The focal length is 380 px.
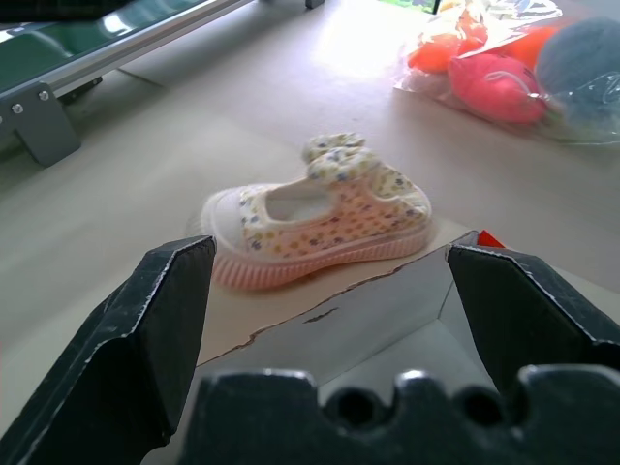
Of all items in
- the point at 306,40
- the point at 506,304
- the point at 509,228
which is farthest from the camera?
the point at 306,40

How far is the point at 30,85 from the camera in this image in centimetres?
28.2

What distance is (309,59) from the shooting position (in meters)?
0.455

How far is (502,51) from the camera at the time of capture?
32.7 cm

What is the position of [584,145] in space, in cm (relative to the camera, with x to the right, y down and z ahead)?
(25.6, -8.0, 35.4)

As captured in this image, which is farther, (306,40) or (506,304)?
(306,40)

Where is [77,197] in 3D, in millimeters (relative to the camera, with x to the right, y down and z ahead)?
(-186, -27, 302)

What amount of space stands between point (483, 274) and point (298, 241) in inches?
5.66

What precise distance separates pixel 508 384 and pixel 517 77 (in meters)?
0.329

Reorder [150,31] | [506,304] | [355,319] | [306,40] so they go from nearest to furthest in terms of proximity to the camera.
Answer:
[506,304], [355,319], [150,31], [306,40]

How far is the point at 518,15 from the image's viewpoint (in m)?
0.338

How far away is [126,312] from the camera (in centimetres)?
6.1

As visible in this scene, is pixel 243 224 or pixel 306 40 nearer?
pixel 243 224

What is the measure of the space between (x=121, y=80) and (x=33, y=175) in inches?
6.16

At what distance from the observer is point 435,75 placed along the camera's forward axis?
368 mm

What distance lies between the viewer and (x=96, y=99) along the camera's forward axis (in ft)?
1.281

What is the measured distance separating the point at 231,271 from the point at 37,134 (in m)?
0.213

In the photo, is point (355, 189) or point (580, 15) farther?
point (580, 15)

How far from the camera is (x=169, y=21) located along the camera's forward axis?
368mm

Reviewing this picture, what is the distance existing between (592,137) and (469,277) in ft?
1.040

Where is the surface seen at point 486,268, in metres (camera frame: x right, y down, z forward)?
(0.039, 0.008, 0.085)

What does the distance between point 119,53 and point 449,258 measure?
0.355 meters

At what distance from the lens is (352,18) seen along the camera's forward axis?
533 millimetres
